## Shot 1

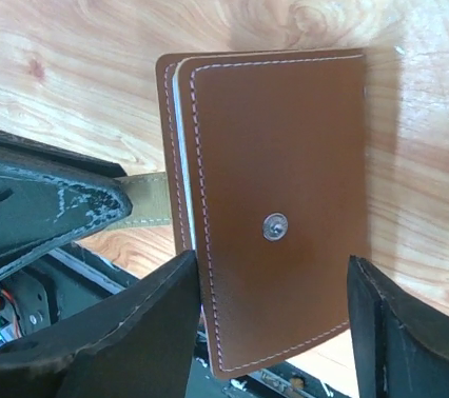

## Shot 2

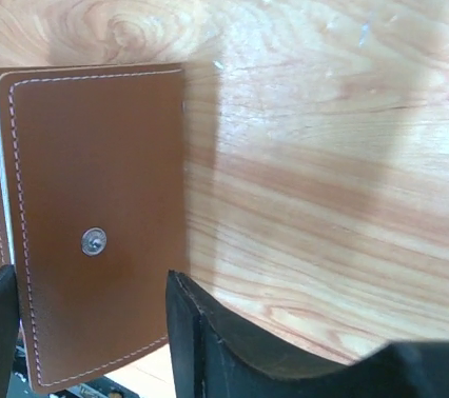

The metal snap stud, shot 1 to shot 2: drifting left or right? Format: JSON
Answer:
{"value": "left"}
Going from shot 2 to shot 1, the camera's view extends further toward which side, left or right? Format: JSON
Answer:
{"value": "left"}
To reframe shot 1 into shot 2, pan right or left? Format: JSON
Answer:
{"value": "right"}
